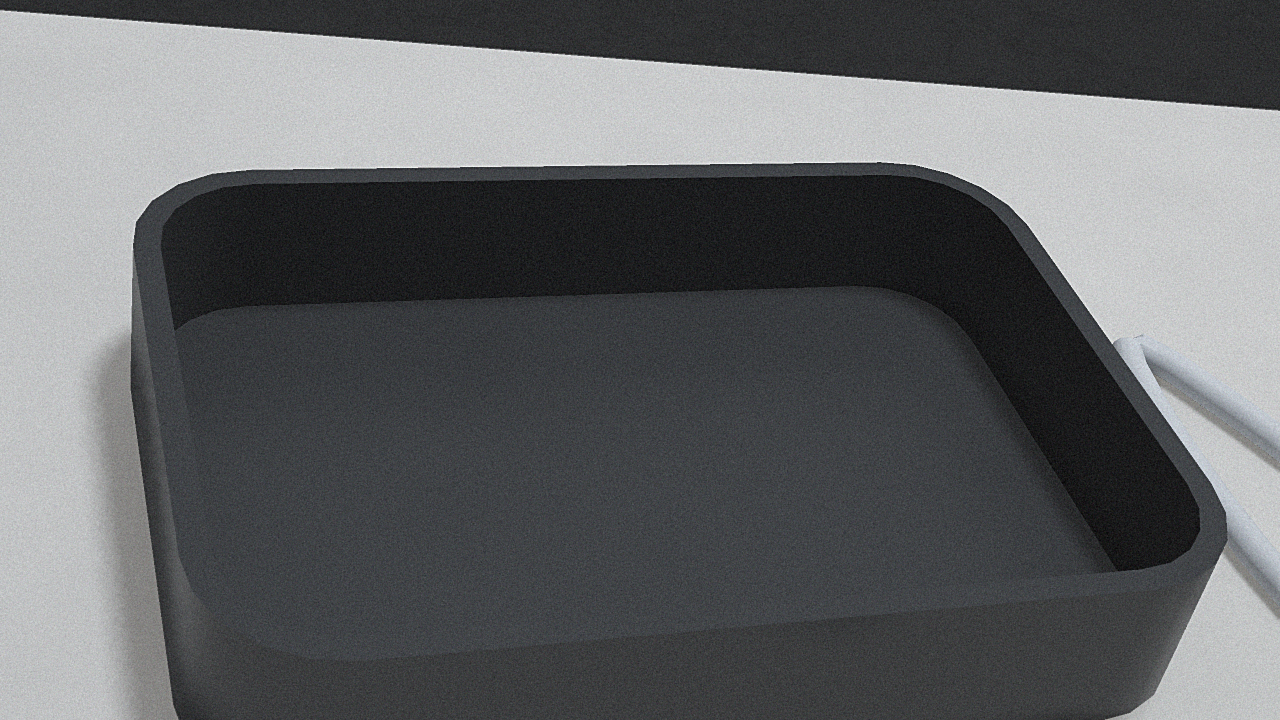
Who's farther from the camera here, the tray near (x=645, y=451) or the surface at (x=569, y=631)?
the tray near (x=645, y=451)

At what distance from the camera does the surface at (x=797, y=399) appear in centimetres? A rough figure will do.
approx. 34cm

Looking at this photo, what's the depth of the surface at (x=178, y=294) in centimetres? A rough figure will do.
approx. 32cm

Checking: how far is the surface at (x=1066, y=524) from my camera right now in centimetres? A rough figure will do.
approx. 33cm

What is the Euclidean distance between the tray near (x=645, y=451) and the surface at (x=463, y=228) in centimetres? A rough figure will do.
approx. 5cm

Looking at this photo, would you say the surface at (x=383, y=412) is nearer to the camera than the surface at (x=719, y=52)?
yes

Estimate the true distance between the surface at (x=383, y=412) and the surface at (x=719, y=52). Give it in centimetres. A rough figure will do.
approx. 185cm

